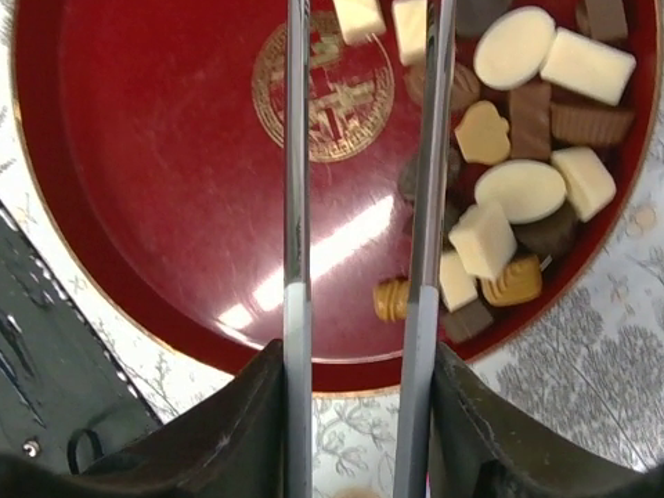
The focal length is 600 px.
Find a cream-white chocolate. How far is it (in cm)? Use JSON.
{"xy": [587, 68], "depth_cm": 26.1}
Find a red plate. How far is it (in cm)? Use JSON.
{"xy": [147, 20], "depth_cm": 30.0}
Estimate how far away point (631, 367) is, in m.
0.30
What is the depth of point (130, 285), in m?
0.32
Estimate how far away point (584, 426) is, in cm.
31.1
